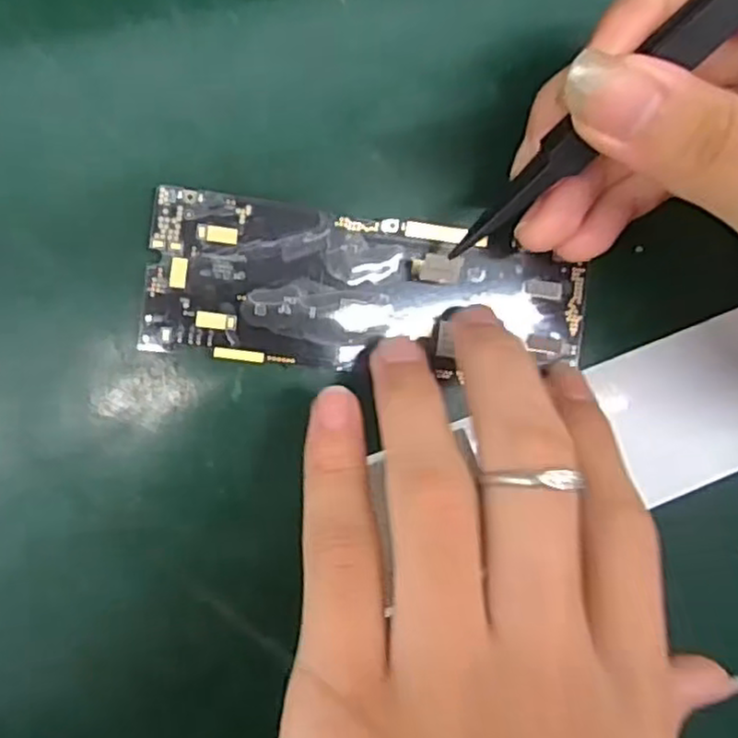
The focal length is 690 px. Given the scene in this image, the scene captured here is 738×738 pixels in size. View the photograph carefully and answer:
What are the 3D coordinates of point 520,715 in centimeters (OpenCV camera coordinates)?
(2.6, 6.3, 13.4)

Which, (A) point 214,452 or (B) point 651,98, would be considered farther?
(A) point 214,452

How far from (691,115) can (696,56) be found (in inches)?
0.61

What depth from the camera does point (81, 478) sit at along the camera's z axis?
0.18 metres

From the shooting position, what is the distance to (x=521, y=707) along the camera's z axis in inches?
5.29

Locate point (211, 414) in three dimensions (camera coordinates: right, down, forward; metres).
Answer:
(-0.046, 0.013, 0.190)

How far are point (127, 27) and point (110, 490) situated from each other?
12.8 centimetres

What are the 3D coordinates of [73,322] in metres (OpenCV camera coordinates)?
(-0.084, -0.013, 0.181)

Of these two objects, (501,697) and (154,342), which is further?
(154,342)

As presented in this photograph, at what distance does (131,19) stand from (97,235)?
0.195 ft

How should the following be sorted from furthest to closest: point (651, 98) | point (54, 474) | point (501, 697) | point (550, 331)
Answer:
1. point (550, 331)
2. point (54, 474)
3. point (651, 98)
4. point (501, 697)

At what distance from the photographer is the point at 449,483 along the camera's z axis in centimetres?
15.4

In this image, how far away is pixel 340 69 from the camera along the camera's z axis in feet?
0.64

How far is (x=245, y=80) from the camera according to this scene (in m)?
0.19

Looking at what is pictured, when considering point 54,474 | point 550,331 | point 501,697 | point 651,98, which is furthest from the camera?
point 550,331

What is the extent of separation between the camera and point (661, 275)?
0.718 ft

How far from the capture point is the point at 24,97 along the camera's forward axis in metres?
0.17

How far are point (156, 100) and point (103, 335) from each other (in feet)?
0.22

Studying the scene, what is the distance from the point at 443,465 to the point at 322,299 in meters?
0.06

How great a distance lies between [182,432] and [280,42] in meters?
0.11

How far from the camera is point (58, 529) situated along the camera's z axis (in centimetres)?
18.3

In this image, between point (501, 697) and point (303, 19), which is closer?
point (501, 697)

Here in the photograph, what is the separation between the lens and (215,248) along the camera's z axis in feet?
0.61
